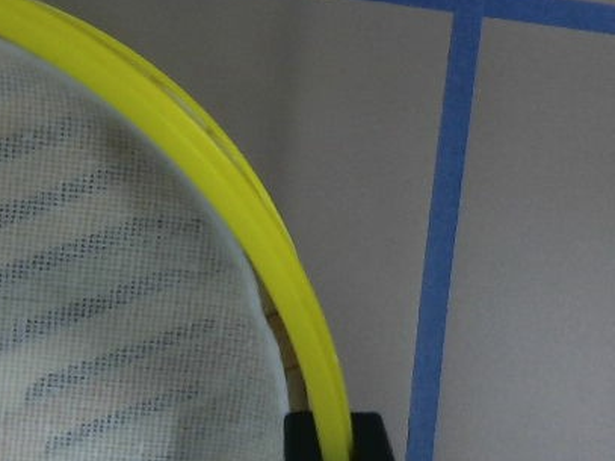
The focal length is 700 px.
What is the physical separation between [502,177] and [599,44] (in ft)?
0.184

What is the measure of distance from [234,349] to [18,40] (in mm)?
88

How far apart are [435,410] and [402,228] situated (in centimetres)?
6.4

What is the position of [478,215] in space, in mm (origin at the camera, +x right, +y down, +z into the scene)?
(58, -5, 239)

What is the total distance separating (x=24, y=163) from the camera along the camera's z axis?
0.166 m

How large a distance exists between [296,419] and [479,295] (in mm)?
109

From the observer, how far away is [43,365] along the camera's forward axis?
17.8 cm

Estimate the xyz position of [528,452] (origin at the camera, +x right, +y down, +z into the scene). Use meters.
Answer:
(0.077, 0.078, 0.252)

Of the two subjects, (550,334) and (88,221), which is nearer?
(88,221)

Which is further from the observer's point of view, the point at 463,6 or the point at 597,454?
the point at 597,454

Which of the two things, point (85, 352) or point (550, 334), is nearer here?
point (85, 352)

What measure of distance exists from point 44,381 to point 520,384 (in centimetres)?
15.8

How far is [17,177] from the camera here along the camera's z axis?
167mm

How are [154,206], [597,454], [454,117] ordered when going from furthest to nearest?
[597,454] > [454,117] > [154,206]

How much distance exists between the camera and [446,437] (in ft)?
0.811

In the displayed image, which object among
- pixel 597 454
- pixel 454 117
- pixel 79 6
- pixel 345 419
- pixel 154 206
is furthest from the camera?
pixel 597 454

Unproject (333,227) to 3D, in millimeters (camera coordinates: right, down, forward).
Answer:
(8, -1, 232)

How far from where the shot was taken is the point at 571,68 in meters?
0.237

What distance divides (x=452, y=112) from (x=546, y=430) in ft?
0.382

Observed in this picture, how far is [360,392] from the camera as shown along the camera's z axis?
9.48 inches

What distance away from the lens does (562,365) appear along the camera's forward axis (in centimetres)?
25.0

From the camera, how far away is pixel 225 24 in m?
0.219

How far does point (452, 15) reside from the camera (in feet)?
0.752
